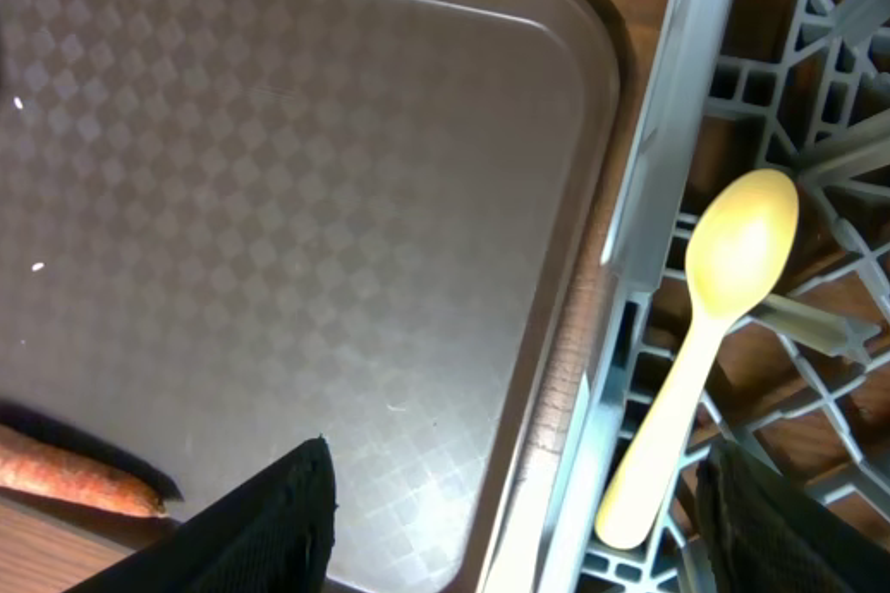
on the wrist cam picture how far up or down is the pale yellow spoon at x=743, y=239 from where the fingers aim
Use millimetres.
up 7
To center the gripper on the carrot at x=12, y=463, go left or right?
left
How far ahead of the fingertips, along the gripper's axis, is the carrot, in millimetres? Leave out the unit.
134
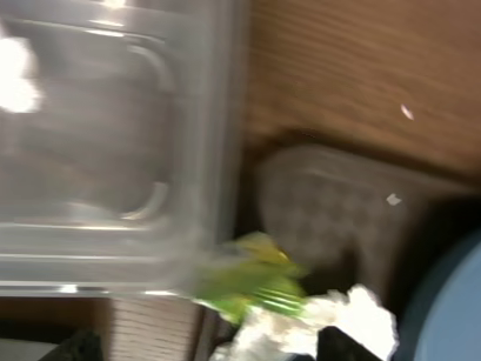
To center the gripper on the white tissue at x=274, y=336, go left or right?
right
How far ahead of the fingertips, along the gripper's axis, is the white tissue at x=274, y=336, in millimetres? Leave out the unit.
102
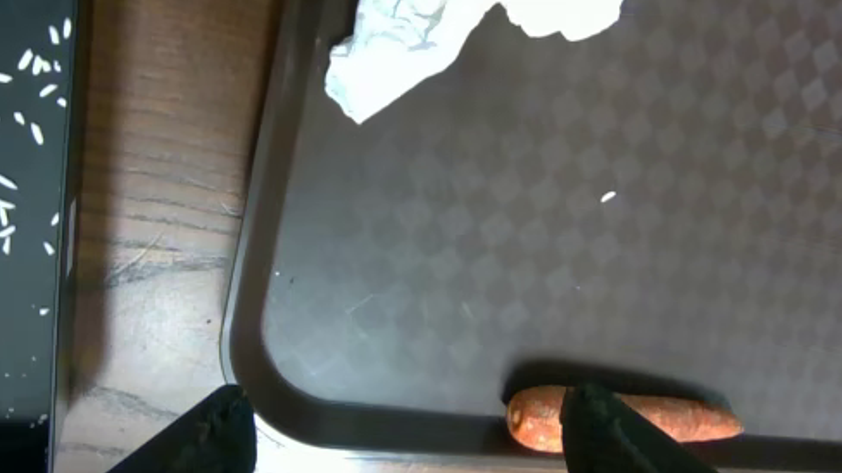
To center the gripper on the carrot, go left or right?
right
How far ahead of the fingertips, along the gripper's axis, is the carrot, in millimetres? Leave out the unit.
116
